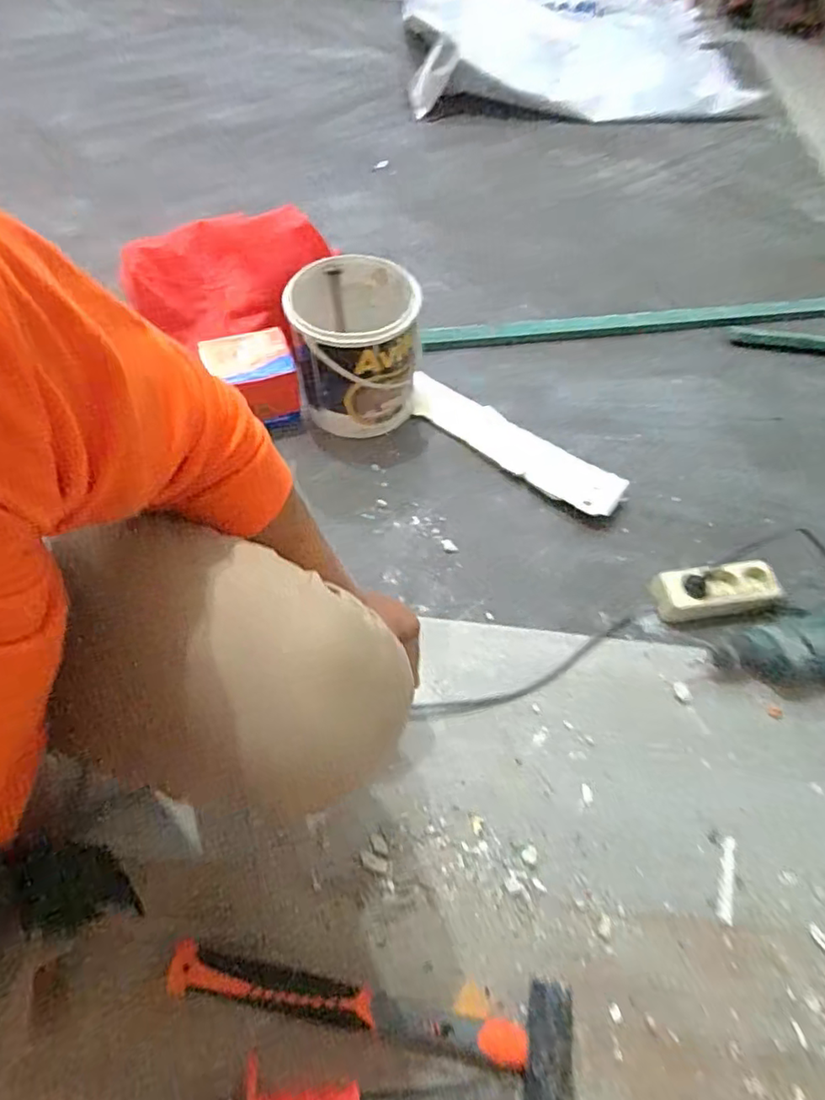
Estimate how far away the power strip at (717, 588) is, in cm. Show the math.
Edge pixels: (653, 601), (780, 583)
True size ~ 17.0 cm
Size in pixels = sqrt((780 - 653)**2 + (601 - 583)**2) = 128 px
Focal length ~ 590 px
Depth = focal length * true size / size in pixels = 590 * 17.0 / 128 = 78.4 cm
